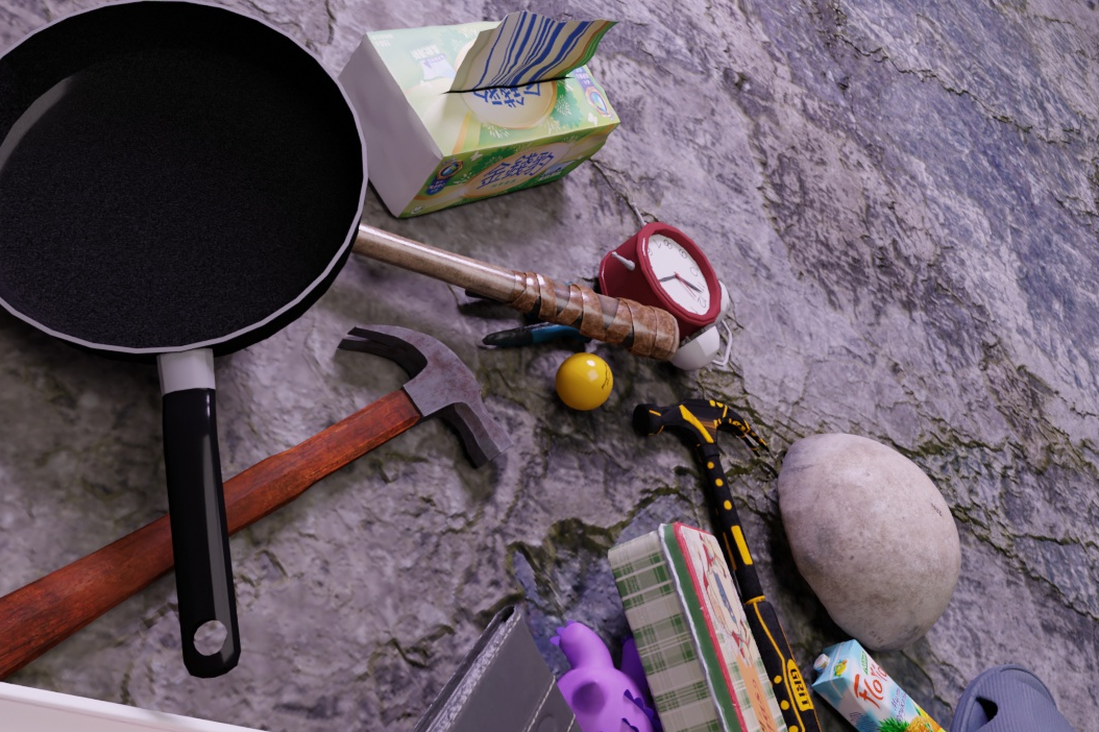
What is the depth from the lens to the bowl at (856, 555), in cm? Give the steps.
Opposite edges: (867, 437), (867, 648)
Actual size parallel to the image plane ≈ 16.3 cm
Size in pixels = 648 − 437 = 211 px
Focal length ≈ 960 px
Distance = focal length × actual size / size in pixels = 960 × 16.3 / 211 = 74.2 cm
